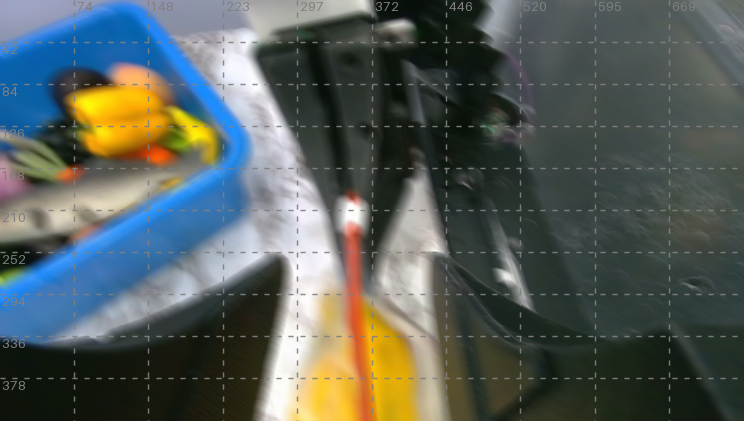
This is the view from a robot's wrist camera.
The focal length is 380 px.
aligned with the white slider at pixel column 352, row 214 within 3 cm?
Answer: Yes
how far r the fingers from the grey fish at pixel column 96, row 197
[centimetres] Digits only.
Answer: 33.9
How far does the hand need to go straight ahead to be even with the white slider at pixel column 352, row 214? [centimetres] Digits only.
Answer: 3.7
